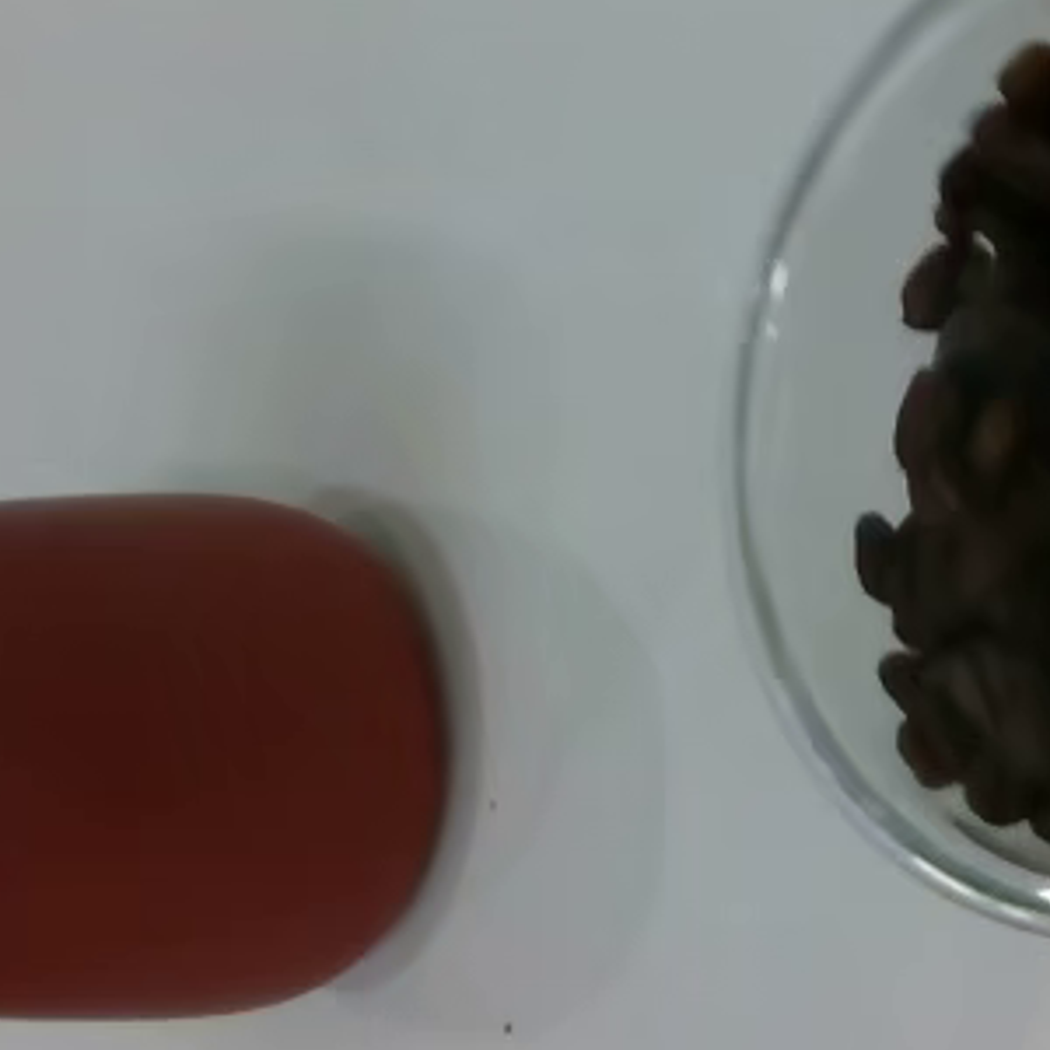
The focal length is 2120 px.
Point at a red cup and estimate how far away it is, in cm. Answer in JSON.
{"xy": [124, 754], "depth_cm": 32.7}
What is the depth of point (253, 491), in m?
0.427
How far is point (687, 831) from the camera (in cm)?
32.6
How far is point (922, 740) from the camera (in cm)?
19.1
